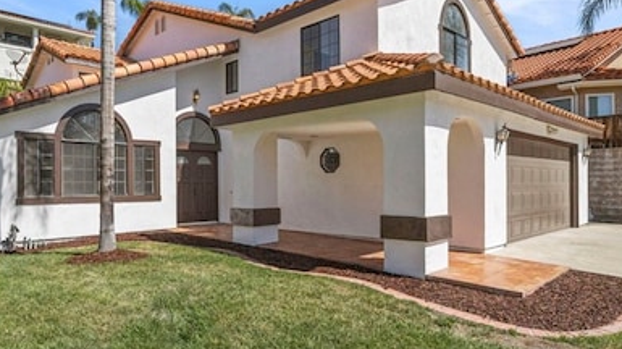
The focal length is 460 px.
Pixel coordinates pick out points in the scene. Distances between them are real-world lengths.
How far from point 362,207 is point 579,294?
5523 mm

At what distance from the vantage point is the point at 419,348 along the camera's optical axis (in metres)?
4.99

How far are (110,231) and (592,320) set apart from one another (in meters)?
7.83

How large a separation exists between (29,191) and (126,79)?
397 centimetres

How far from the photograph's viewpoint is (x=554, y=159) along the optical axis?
1475 cm

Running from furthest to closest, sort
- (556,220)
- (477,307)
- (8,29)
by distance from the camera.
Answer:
(8,29), (556,220), (477,307)

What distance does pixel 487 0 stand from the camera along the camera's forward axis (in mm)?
14898

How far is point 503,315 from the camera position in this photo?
21.0 ft

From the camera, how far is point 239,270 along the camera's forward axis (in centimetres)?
788

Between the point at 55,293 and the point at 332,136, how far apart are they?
8.18 m

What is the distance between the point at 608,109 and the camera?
2163 cm

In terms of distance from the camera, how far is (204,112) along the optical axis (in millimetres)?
14672

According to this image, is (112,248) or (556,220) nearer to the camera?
(112,248)

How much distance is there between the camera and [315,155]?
520 inches

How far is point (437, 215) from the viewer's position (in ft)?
26.5

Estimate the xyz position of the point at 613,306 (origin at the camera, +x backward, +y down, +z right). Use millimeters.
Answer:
(-7051, 1809, 4065)

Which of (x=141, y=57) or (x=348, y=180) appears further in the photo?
(x=141, y=57)

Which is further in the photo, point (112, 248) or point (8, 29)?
point (8, 29)

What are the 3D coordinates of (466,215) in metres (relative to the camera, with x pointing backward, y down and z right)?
(-10.66, 0.90, 3.28)

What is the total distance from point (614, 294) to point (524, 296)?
1.49m

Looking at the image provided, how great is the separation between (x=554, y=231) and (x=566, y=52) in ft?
43.4

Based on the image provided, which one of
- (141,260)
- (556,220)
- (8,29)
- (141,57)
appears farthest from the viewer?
(8,29)

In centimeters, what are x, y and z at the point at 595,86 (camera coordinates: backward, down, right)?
(-2139, -369, 1165)
